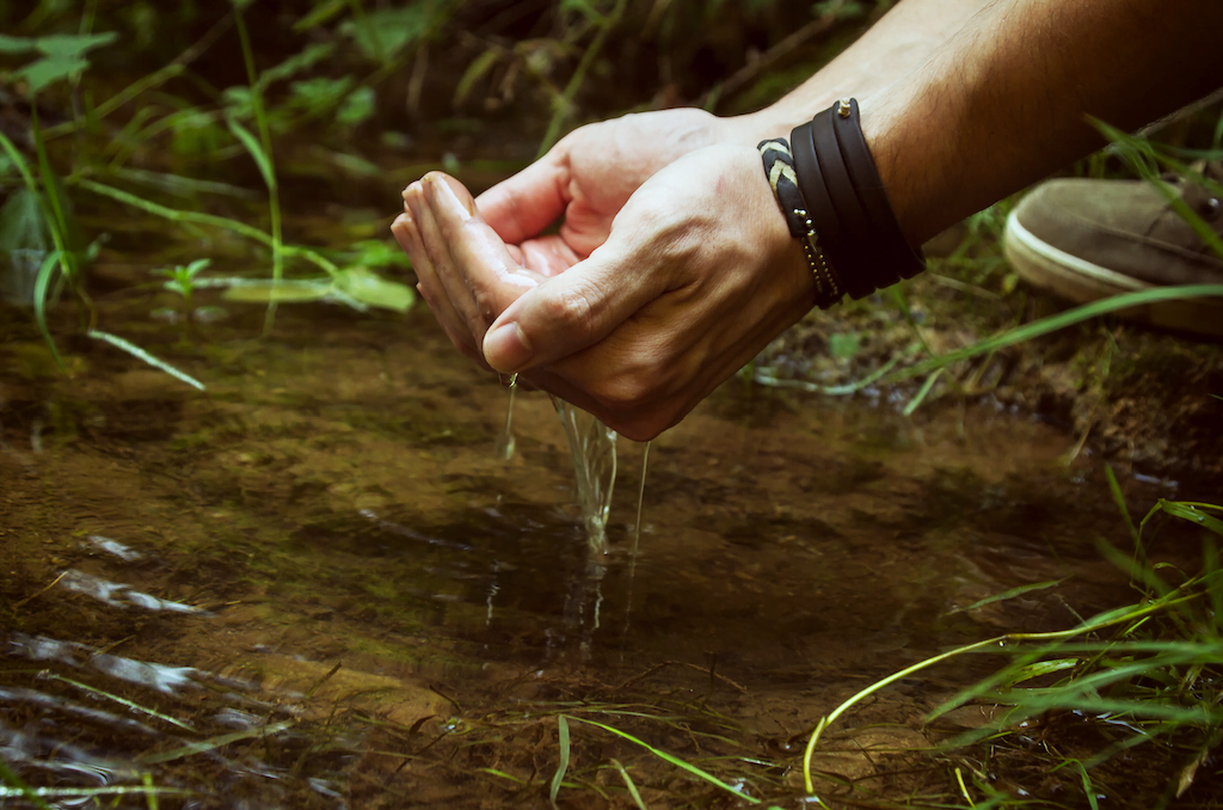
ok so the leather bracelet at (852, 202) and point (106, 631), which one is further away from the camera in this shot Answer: leather bracelet at (852, 202)
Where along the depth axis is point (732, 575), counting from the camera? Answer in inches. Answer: 16.6
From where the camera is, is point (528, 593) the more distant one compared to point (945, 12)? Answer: no
